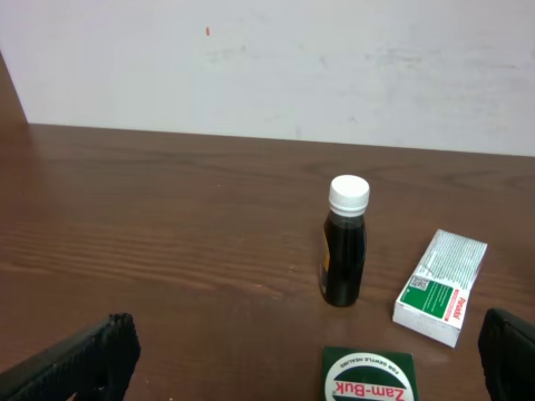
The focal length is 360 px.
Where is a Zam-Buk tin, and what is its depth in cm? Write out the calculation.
Pixel: (366, 378)
Endpoints: (322, 373), (415, 373)
Size in the image = 415 − 322 = 93 px
Actual size ≈ 6.2 cm
Depth = focal length × actual size / size in the image = 360 × 6.2 / 93 = 24.0 cm
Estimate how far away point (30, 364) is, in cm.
6.5
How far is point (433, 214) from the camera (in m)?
0.440
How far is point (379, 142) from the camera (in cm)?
60.7
